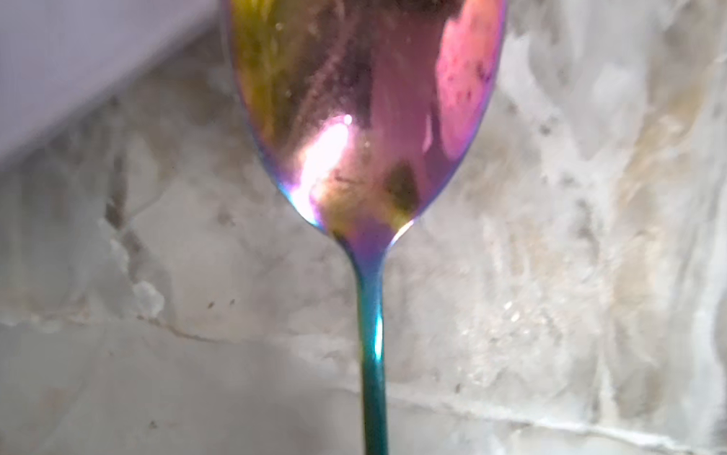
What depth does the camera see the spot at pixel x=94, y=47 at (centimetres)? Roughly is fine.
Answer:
11
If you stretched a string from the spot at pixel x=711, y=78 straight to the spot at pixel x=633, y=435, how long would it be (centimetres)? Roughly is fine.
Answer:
9
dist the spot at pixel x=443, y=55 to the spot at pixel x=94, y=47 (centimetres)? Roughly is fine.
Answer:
8
